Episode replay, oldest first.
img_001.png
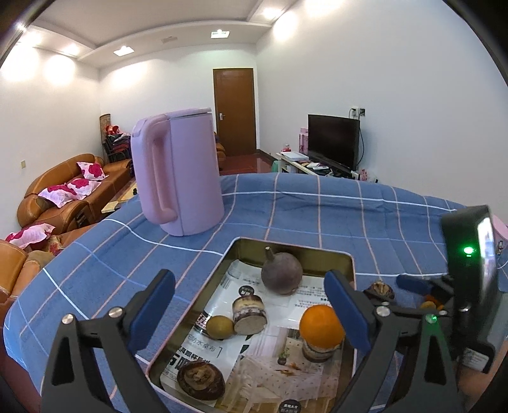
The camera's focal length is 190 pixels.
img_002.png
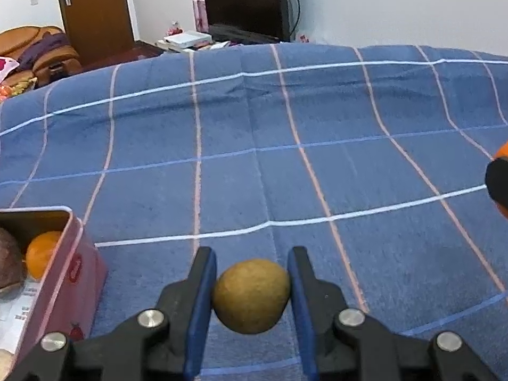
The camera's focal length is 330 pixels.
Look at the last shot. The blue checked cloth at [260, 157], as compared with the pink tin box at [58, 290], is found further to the right in the image.
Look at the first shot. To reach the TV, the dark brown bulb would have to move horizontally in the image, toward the right.
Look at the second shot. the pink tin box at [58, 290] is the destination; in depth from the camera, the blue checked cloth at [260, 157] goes closer
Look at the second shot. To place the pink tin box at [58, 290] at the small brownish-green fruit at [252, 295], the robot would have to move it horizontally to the right in the image.
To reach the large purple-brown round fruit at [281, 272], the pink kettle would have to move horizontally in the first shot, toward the right.
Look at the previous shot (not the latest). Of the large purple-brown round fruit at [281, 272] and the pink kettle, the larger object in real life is the pink kettle.
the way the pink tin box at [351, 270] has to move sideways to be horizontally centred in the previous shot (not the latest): left.
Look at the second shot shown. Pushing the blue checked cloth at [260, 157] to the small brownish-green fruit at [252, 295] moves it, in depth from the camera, closer
